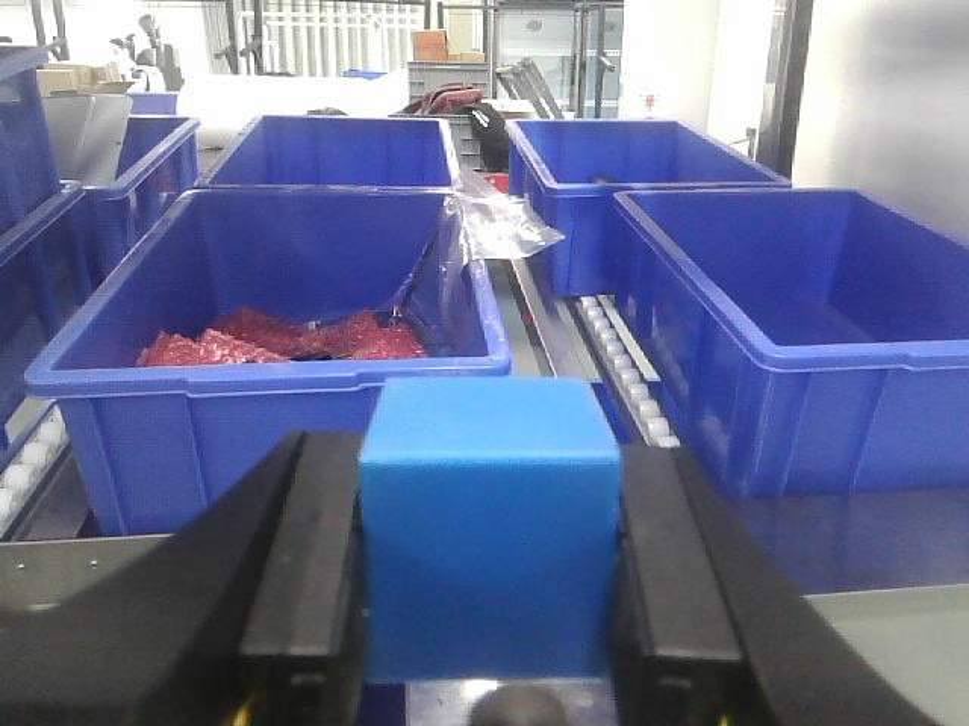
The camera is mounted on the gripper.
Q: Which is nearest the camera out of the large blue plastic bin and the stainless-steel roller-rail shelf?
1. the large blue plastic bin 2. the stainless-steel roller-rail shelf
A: 1
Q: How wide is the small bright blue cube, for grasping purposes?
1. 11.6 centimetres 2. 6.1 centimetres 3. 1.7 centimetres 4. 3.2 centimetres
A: 4
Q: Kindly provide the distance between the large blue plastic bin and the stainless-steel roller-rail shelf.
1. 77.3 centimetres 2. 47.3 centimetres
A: 2
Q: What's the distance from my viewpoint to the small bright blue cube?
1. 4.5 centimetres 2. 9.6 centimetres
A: 2
